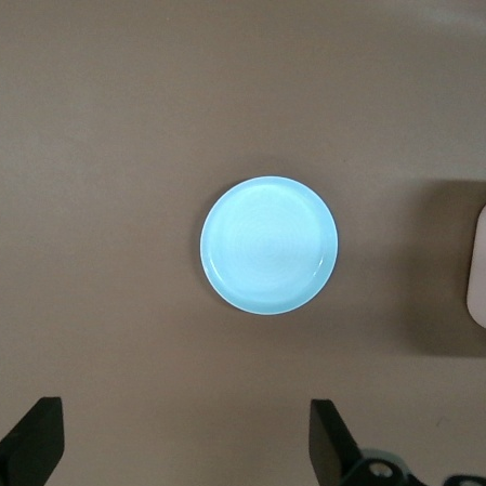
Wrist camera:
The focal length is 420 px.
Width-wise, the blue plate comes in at 18.6 centimetres.
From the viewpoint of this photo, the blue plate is 57.8 centimetres away.
